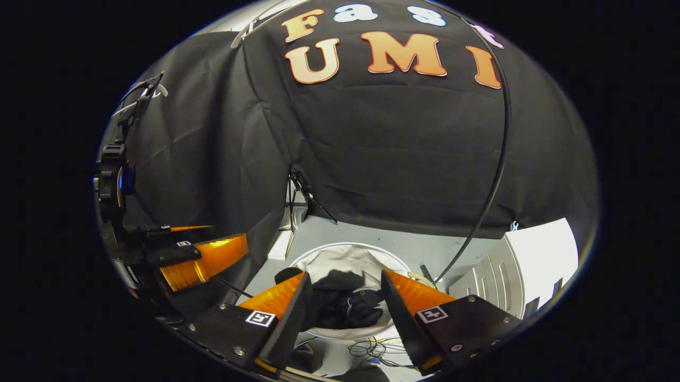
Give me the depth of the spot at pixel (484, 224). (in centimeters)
76.1 centimetres
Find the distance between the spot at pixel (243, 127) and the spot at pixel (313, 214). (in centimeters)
82.4 centimetres
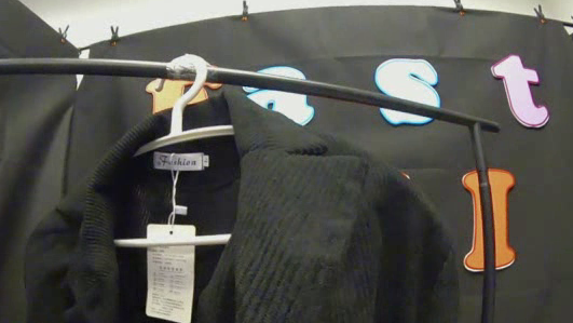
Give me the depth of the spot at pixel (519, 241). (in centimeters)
76.4 centimetres
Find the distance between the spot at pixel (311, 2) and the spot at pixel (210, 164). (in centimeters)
121.4 centimetres
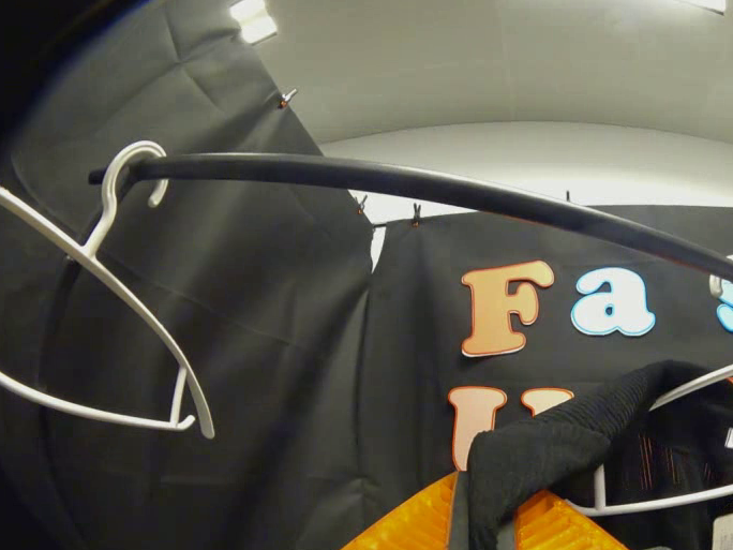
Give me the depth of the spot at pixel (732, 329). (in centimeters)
46.1 centimetres
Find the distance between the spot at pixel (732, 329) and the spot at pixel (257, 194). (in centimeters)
122.5 centimetres
